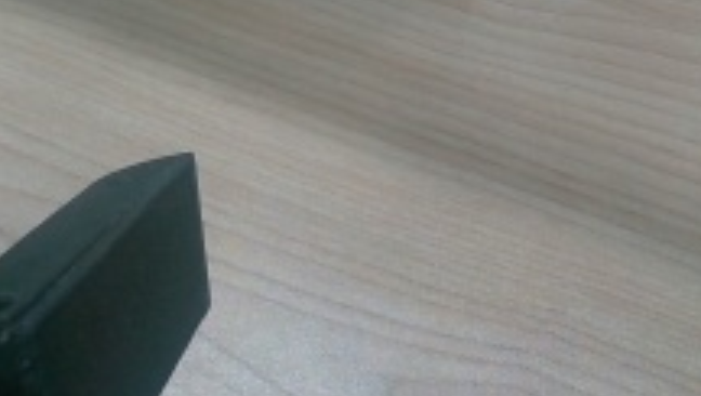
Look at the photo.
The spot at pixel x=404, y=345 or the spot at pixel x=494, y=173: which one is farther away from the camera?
The spot at pixel x=494, y=173
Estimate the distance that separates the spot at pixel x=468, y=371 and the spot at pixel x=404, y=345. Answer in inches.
0.5 inches
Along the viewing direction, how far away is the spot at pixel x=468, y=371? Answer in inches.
4.8 inches
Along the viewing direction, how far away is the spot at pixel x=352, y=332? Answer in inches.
5.0 inches
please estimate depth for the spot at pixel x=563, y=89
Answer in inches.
6.3 inches
